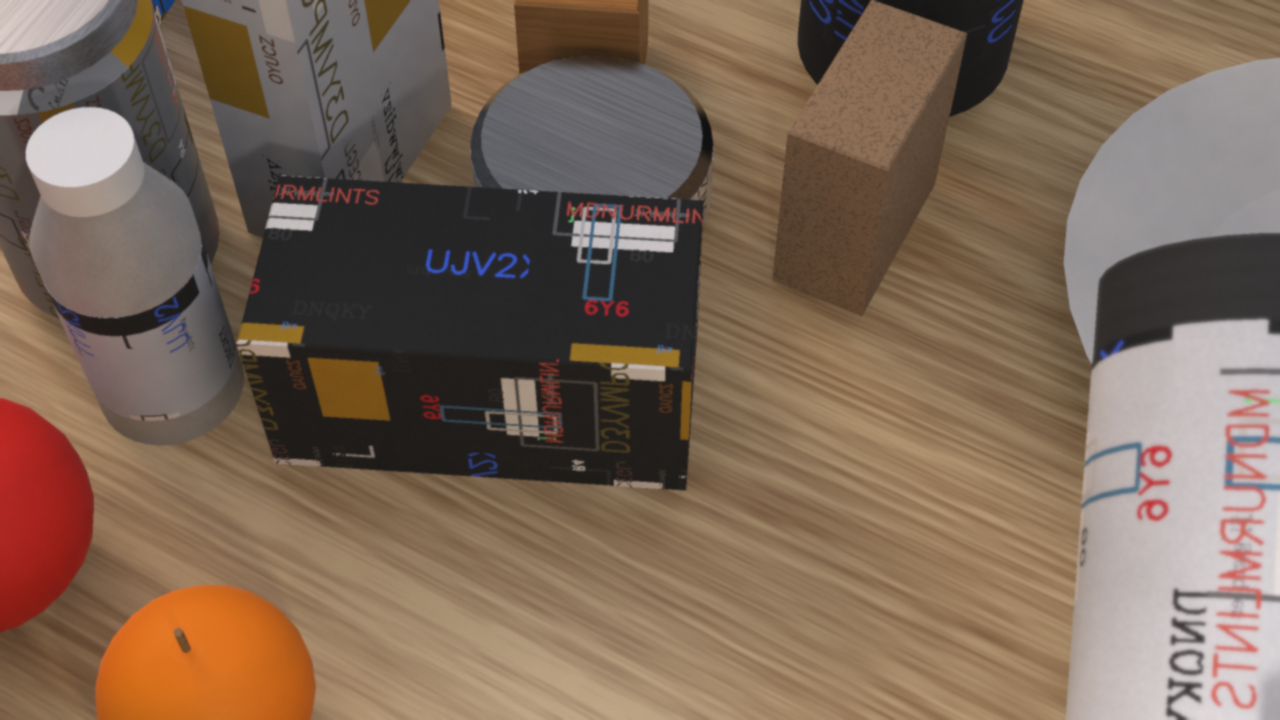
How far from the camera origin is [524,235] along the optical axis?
54.2 cm

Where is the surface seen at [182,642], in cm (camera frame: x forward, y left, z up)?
(47.1, 12.3, -7.6)

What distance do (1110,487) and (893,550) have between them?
10.24 inches

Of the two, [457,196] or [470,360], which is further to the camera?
[457,196]

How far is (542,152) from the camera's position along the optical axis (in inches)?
23.91

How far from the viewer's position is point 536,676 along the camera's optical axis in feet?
1.75

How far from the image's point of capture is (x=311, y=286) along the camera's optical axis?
0.53 meters

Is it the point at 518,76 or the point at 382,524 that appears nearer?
the point at 382,524

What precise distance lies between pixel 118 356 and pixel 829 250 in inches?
9.14

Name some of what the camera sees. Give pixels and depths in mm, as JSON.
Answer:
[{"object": "bottle", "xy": [130, 281], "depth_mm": 512}]

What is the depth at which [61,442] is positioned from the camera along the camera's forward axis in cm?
52.4

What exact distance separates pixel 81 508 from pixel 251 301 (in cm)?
7.9

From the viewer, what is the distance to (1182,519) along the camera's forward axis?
0.28 meters

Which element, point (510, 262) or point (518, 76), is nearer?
point (510, 262)

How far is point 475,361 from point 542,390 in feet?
0.08

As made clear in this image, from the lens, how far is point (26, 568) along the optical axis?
50.4 centimetres

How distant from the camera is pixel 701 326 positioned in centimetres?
60.8

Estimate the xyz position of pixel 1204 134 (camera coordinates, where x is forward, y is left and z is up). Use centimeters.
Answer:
(64.1, -20.6, 8.2)
